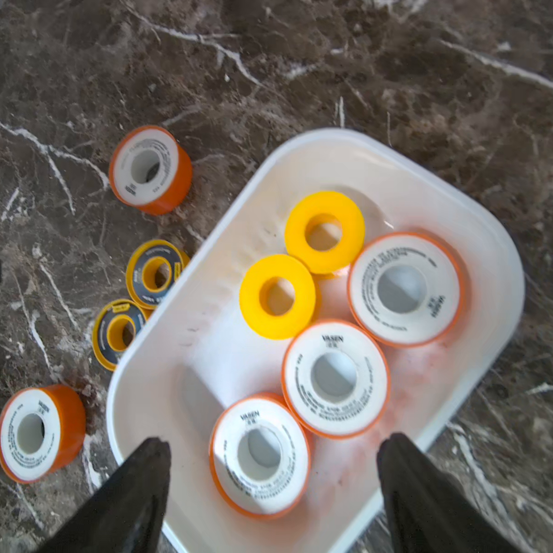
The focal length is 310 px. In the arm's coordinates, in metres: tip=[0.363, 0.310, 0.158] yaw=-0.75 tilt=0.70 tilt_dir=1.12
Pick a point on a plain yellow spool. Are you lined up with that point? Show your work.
Plain yellow spool: pixel (277, 327)
Spot straight below the gripper: (317, 393)
Offset right in the image ≈ -0.028 m
Offset up in the image ≈ 0.042 m
Image right, in the arm's axes = (cos(yaw), sin(yaw)) = (cos(-0.75), sin(-0.75)) = (0.732, -0.682)
Image up, in the arm's axes = (-sin(yaw), cos(yaw)) = (0.682, 0.732)
Move = offset right · image right + offset up · image up = -0.028 · (0.732, -0.682) + 0.042 · (0.682, 0.732) = (0.008, 0.050) m
Target = tip + move = (0.363, 0.310) + (0.008, 0.050) = (0.371, 0.360) m
Distance to move = √(0.008² + 0.050²) = 0.051 m
Lined up (within 0.02 m)? 0.051 ≥ 0.02, so no
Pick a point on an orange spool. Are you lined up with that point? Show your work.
Orange spool: pixel (151, 166)
Spot straight below the gripper: (317, 393)
Offset right in the image ≈ -0.156 m
Offset up in the image ≈ 0.184 m
Image right, in the arm's axes = (cos(yaw), sin(yaw)) = (cos(-0.75), sin(-0.75)) = (0.732, -0.682)
Image up, in the arm's axes = (-sin(yaw), cos(yaw)) = (0.682, 0.732)
Move = offset right · image right + offset up · image up = -0.156 · (0.732, -0.682) + 0.184 · (0.682, 0.732) = (0.011, 0.241) m
Target = tip + move = (0.363, 0.310) + (0.011, 0.241) = (0.374, 0.551) m
Distance to move = √(0.011² + 0.241²) = 0.241 m
Lined up (within 0.02 m)? 0.241 ≥ 0.02, so no
